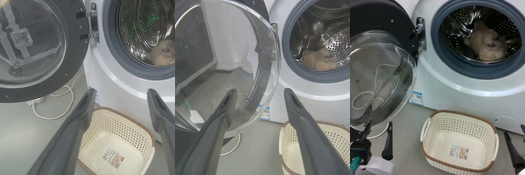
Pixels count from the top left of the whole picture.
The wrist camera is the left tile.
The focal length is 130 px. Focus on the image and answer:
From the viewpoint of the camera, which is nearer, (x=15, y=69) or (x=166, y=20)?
(x=15, y=69)

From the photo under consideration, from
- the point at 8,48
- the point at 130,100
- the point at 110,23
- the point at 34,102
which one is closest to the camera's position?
the point at 8,48

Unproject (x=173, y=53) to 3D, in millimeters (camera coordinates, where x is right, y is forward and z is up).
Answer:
(336, 452, 134)

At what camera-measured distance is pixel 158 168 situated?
47.8 cm

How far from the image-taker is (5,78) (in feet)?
1.39

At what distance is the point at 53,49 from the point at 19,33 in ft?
0.29

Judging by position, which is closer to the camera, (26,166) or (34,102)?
(26,166)

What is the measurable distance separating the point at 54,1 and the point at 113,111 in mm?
445

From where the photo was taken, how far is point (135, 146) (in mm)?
545

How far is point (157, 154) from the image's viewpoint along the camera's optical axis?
1.690ft

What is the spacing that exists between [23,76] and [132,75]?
360mm

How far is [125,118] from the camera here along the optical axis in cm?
53.0

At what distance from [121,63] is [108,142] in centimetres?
37.4

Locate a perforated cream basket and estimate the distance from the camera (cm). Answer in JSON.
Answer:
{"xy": [118, 123], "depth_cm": 57.5}

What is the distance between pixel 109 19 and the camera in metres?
0.44

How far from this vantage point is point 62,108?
0.85 m

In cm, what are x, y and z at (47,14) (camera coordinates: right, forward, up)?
(-10.4, 36.5, 19.4)

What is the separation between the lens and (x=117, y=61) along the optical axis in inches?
19.91
